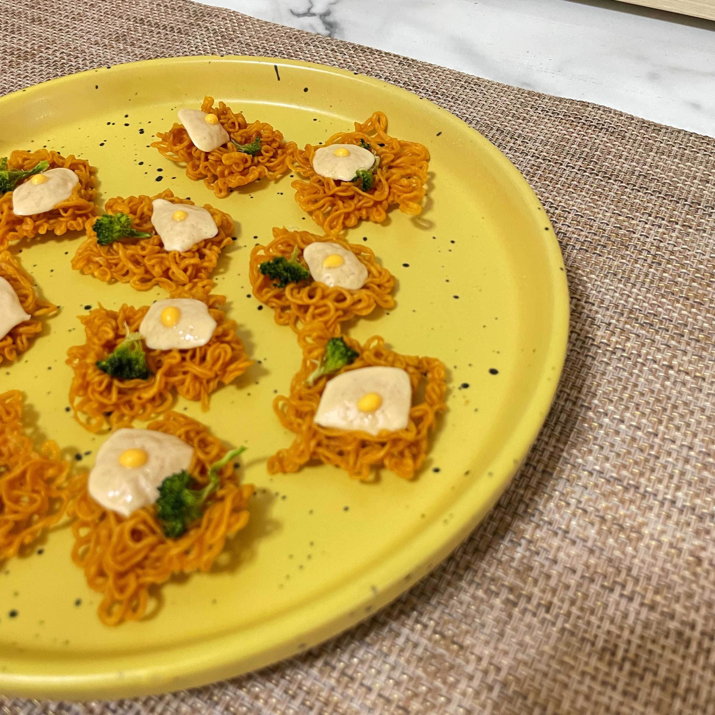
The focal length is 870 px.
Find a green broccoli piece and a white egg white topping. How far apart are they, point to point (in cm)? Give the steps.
Green broccoli piece: at (186, 498), depth ~ 23.5 cm
White egg white topping: at (135, 468), depth ~ 24.1 cm
Offset across the image ~ 1.7 cm
Depth offset = 24.1 - 23.5 = 0.6 cm
Straight-line distance = sqrt(offset across the image**2 + depth offset**2) = sqrt(1.7**2 + 0.6**2) = 1.8 cm
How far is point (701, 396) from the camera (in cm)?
28.1
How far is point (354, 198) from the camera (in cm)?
31.7
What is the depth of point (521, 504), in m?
0.263
